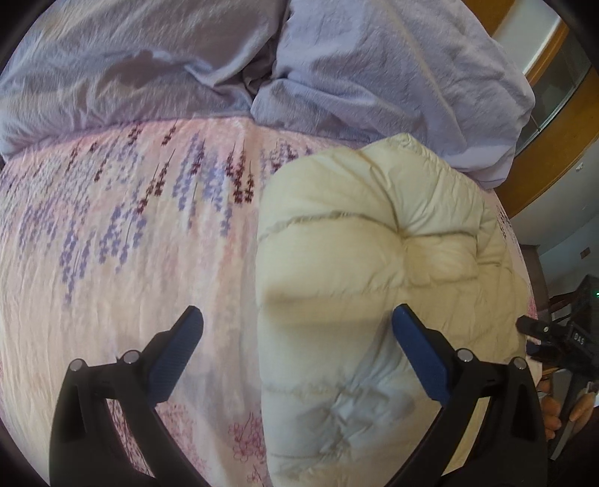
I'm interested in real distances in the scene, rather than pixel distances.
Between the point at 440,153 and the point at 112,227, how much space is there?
480 millimetres

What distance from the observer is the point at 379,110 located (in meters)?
0.245

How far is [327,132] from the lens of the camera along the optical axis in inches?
11.79

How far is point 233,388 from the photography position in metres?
0.143

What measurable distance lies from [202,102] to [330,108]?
0.170m

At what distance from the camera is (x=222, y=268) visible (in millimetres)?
180

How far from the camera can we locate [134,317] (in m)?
0.143

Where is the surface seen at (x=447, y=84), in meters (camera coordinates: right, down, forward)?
(0.207, -0.224, 0.211)

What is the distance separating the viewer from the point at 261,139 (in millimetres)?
266

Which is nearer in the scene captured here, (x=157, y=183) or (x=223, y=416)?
(x=223, y=416)

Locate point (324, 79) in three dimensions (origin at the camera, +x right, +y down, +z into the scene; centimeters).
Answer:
(3.1, -19.9, 22.3)

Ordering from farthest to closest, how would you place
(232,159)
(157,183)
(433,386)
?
(232,159) → (157,183) → (433,386)

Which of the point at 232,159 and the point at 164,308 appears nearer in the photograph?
the point at 164,308

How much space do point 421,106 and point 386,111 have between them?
6.1cm

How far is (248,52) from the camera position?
205mm

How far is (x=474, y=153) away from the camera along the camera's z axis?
0.322 m

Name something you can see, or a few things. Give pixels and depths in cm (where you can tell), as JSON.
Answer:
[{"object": "rumpled lilac duvet", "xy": [337, 67], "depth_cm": 21.0}, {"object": "cream quilted puffer jacket", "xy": [367, 285]}, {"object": "floral bedsheet", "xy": [124, 232], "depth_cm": 16.8}]

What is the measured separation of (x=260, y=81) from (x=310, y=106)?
81 mm
